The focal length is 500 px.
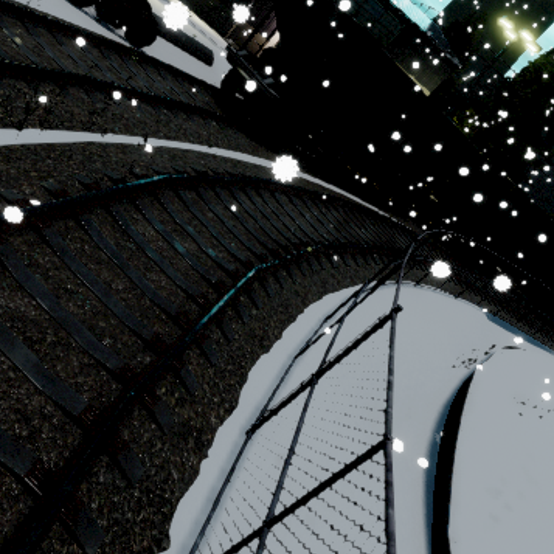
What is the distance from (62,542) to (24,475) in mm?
488

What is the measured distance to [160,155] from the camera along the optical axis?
29.7 ft

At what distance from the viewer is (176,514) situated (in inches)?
168

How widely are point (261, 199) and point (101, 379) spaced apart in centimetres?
757

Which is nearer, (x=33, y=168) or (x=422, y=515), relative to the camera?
(x=33, y=168)

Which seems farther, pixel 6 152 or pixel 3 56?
pixel 3 56

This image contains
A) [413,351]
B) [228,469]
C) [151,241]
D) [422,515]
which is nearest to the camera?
[228,469]

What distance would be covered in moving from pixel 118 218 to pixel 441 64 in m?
29.2

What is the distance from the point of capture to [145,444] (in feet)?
14.3

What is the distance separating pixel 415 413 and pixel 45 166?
7941 millimetres

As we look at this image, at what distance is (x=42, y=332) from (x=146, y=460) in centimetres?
141

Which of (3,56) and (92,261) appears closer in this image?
(92,261)

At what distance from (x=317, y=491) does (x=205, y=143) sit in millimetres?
9807

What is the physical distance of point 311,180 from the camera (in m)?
17.0

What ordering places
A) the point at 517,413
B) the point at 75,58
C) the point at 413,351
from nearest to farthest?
the point at 75,58 < the point at 413,351 < the point at 517,413

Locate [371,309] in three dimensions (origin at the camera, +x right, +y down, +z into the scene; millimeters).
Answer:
(2016, 640, 11696)

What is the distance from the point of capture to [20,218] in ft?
14.3

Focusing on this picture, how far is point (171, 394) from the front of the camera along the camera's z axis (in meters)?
4.99

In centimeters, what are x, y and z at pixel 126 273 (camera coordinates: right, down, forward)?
(-179, -5, 570)

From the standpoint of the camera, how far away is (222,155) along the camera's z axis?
12.0m

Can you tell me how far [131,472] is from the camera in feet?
13.2

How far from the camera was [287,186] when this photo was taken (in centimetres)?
1287

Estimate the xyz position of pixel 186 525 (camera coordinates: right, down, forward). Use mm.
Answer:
(-767, 1982, 4289)
